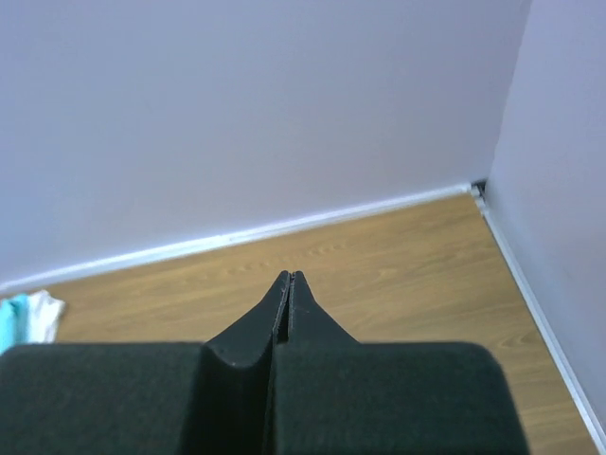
In this image, is the spot at x=378, y=82 over 370 millimeters away from the camera?
1) Yes
2) No
1
Judging from the image, how far is the spot at x=525, y=49 from the spot at x=587, y=84?
1) 236 millimeters
2) 128 millimeters
2
Estimate depth: the spot at x=525, y=49.
1) 499 millimeters
2) 230 millimeters
3) 1082 millimeters
1
Please report the distance between the lens and the spot at x=294, y=327.
1) 88 millimeters
2) 49 millimeters
1
